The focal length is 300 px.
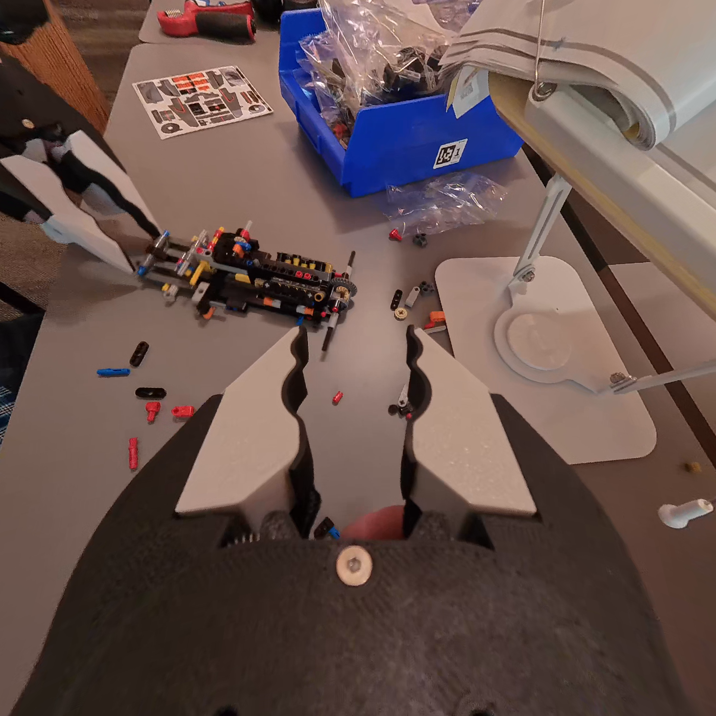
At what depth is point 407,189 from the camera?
38.8cm

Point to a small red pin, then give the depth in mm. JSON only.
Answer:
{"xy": [337, 397], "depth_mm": 262}

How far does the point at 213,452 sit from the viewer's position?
7.3cm

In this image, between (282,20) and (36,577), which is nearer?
(36,577)

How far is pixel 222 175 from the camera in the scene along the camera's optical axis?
379 mm

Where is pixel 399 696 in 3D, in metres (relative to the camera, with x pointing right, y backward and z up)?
(0.005, -0.037, -0.042)

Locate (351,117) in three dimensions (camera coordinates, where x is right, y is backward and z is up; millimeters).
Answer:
(-7, -351, 281)

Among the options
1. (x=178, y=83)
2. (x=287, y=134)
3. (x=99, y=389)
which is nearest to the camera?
(x=99, y=389)

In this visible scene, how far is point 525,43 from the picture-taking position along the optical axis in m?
0.17

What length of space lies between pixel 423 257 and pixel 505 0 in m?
0.19

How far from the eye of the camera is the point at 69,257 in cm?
31.0

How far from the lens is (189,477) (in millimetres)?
67

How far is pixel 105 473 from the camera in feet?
0.75

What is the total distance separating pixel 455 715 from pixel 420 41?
17.95 inches

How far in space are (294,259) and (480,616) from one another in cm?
29.0

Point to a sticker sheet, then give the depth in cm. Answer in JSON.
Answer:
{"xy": [201, 100], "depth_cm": 44.5}

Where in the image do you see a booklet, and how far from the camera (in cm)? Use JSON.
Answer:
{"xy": [581, 58], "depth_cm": 14.1}

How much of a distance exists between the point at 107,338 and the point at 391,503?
291mm

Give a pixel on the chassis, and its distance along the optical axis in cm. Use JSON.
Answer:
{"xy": [271, 279], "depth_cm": 28.1}

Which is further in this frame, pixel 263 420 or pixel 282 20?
pixel 282 20

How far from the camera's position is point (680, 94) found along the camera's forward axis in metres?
0.12
